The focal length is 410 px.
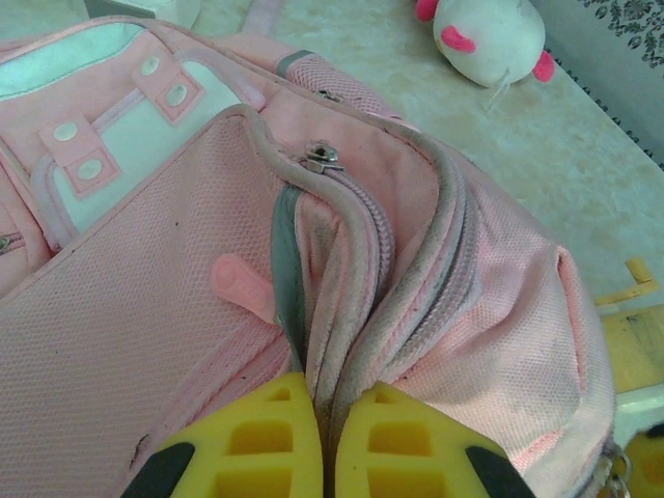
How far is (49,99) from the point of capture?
227mm

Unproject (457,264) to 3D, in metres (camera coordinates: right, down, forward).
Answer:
(0.030, 0.003, 0.093)

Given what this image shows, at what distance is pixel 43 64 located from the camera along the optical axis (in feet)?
0.77

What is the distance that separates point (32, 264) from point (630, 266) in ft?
1.27

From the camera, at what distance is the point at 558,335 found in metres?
0.10

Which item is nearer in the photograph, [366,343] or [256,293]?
[366,343]

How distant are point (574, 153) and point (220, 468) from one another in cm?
49.4

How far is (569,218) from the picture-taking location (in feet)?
1.27

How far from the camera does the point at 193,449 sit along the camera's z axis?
6.2 centimetres

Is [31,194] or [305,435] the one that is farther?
[31,194]

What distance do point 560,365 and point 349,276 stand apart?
0.06 meters

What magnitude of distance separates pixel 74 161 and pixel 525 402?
0.730 ft

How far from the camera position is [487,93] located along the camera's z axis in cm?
44.8

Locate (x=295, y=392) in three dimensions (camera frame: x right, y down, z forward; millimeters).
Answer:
(-6, 29, 84)

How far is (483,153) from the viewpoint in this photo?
1.311 ft

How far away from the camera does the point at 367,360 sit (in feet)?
0.26

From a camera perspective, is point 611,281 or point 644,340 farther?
point 611,281

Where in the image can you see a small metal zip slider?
(323,159)
